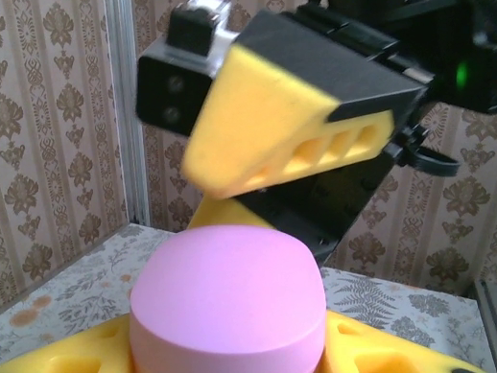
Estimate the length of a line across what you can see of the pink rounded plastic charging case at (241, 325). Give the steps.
Actual size ~ 3.5 cm
Edges: (130, 325), (324, 325)
Size in pixels = 324 - 130 = 194 px
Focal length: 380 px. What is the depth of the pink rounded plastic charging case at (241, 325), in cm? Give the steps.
Distance from the camera = focal length * actual size / size in pixels = 380 * 3.5 / 194 = 6.9 cm
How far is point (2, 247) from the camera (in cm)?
62.7
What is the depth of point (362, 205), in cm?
15.8
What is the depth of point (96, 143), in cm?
79.7
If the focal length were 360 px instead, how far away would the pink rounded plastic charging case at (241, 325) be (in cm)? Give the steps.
Distance from the camera = focal length * actual size / size in pixels = 360 * 3.5 / 194 = 6.5 cm
